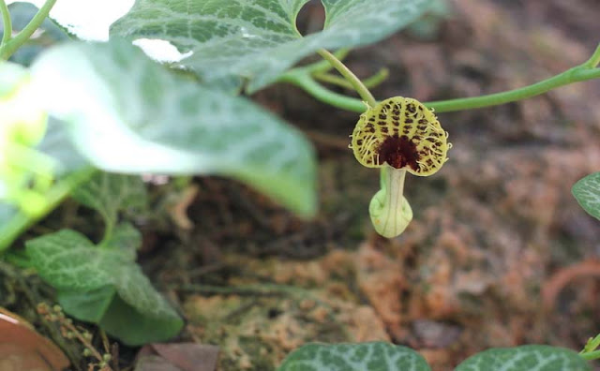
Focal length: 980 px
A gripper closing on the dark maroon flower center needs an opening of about 1.2 cm.
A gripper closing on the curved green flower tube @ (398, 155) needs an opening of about 2.9 cm.
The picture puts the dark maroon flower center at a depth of 28.9 cm.
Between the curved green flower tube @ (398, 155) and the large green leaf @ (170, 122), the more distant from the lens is the curved green flower tube.
